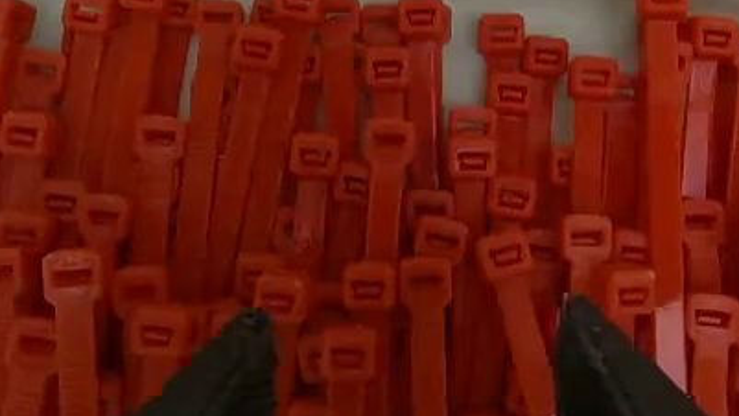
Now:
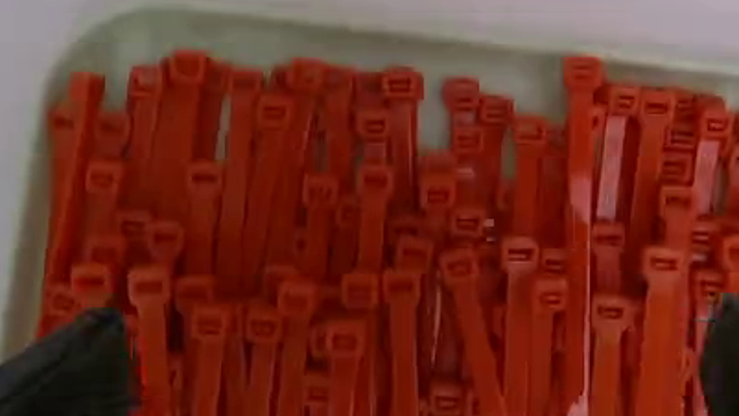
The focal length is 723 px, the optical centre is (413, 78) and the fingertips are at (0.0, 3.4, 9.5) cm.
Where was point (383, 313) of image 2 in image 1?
[400, 321]
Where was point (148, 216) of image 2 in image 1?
[82, 188]
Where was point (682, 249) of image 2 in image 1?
out of view
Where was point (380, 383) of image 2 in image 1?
out of view
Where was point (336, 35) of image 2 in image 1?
out of view
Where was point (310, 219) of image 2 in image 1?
[301, 194]
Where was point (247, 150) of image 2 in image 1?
[219, 102]
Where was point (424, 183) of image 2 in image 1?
[454, 146]
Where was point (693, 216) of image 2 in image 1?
out of view
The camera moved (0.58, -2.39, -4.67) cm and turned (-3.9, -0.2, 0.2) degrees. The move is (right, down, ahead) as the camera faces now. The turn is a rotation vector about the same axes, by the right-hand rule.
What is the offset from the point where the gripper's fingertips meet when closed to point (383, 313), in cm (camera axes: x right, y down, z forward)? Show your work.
In image 1: (400, 321)
Lens distortion: small
Without the rotation = (400, 321) rotated by (3.9, 0.2, -0.2) degrees = (404, 267)
Disparity in y = 267 - 313 = -46 px
Pixels from centre = 267 - 78 = 189 px
Depth = (focal length · move down - pixels from centre · move ahead) / disparity = (723 · (-2.39) - 189 · (-4.67)) / (-46) = (-1727.97 - (-882.63)) / (-46) = -845.34 / (-46) = 18.4 cm
Right of the camera = (x - centre x) · depth / focal length = (383 - 413) · 18.4 / 723 = -0.8 cm
Down from the camera = (y - centre y) · depth / focal length = (313 - 78) · 18.4 / 723 = 6.0 cm
From the fingertips = (right, down, depth) - fingertips = (-0.8, 6.0, 18.4) - (0.0, 3.4, 9.5) = (-0.8, 2.6, 8.9) cm
Would the fingertips close on that exact spot? no
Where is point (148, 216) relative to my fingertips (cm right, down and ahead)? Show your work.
In image 1: (82, 188)
Lens distortion: small
Without the rotation = (82, 188) rotated by (3.9, 0.2, -0.2) degrees = (88, 139)
Disparity in y = 139 - 216 = -77 px
Pixels from centre = 139 - 78 = 61 px
Depth = (focal length · move down - pixels from centre · move ahead) / disparity = (723 · (-2.39) - 61 · (-4.67)) / (-77) = (-1727.97 - (-284.87)) / (-77) = -1443.1 / (-77) = 18.7 cm
Right of the camera = (x - centre x) · depth / focal length = (148 - 413) · 18.7 / 723 = -6.9 cm
Down from the camera = (y - centre y) · depth / focal length = (216 - 78) · 18.7 / 723 = 3.6 cm
From the fingertips = (right, down, depth) - fingertips = (-6.9, 3.6, 18.7) - (0.0, 3.4, 9.5) = (-6.9, 0.2, 9.2) cm
Would the fingertips close on that exact spot? no
